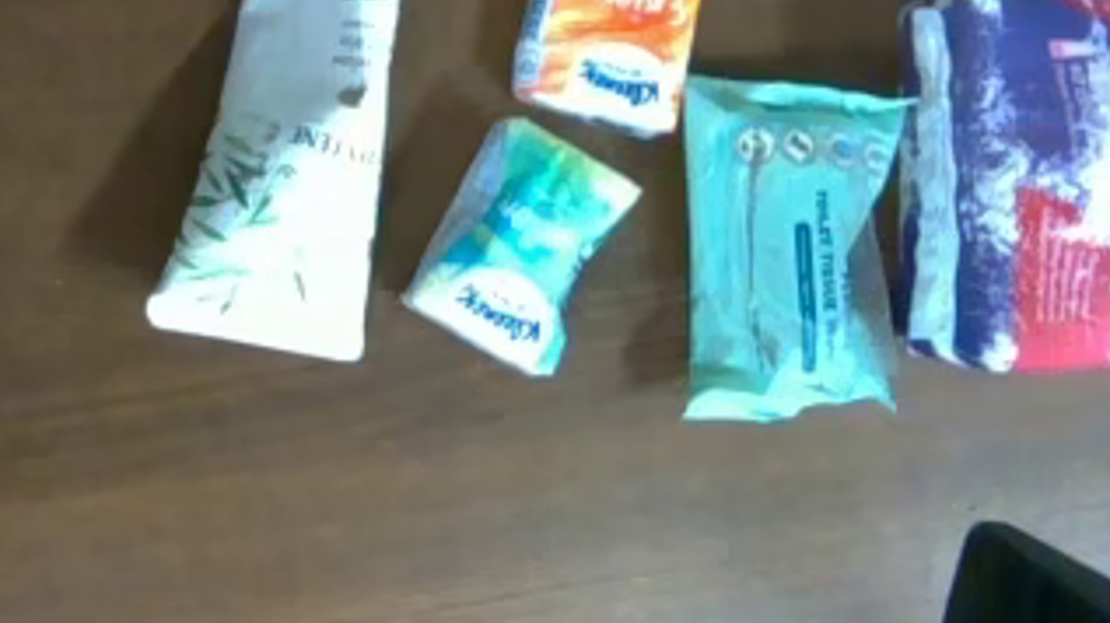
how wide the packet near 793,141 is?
My estimate is 62 millimeters.
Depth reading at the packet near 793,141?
386 millimeters, roughly.
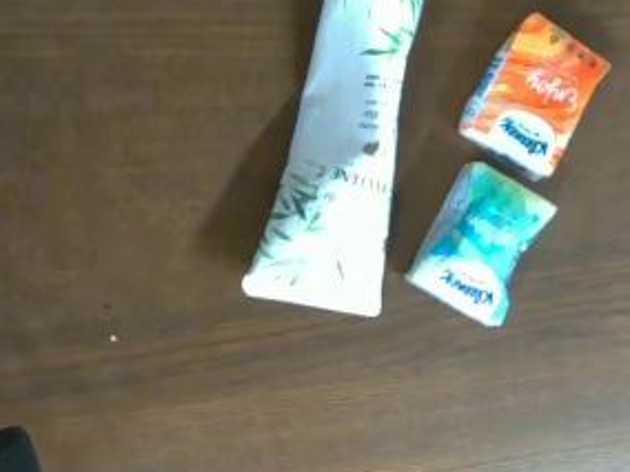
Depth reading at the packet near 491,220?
365 millimeters, roughly.
